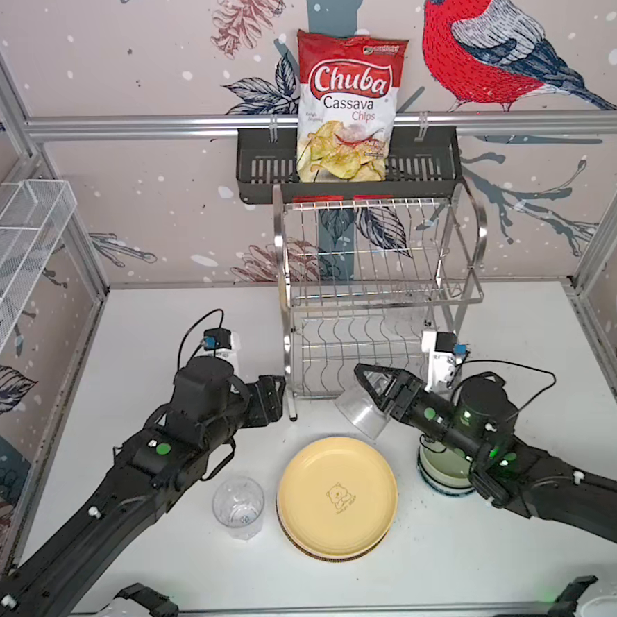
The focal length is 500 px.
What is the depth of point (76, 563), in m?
0.46
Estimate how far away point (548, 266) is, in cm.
124.6
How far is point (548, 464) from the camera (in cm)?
60.9
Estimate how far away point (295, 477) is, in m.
0.88
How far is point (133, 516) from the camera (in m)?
0.50
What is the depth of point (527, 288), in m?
1.22
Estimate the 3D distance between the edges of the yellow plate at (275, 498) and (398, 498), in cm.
20.8
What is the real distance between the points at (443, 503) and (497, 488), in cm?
28.3
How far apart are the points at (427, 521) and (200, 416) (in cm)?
49.4
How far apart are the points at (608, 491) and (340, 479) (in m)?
0.44
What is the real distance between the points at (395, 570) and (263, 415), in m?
0.37
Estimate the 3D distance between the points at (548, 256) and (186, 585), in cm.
105.0
